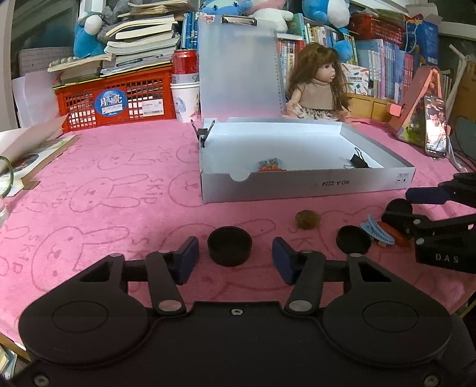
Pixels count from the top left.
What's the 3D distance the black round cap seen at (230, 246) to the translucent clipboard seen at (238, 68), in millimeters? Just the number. 495
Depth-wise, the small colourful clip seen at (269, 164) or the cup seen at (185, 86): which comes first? small colourful clip
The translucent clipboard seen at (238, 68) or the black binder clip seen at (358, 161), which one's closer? black binder clip
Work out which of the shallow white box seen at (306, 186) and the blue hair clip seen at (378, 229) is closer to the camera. blue hair clip
